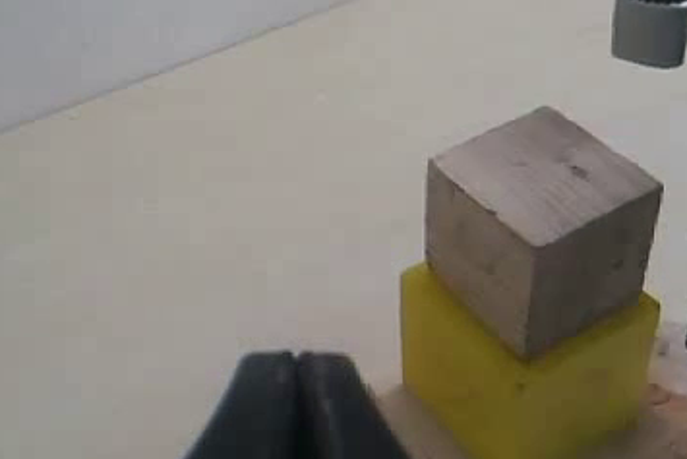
**Measured horizontally, which side edge of the photo is a longer distance from the yellow cube at x=523, y=417: right or left?**
left

**If the camera pans right, will the wooden cube at x=540, y=217 drift toward the middle of the frame?**
yes

**If you crop this photo from the bottom edge upward, is the yellow cube at x=523, y=417 the last of the two to be cut away, compared with the wooden cube at x=540, y=217?**
no

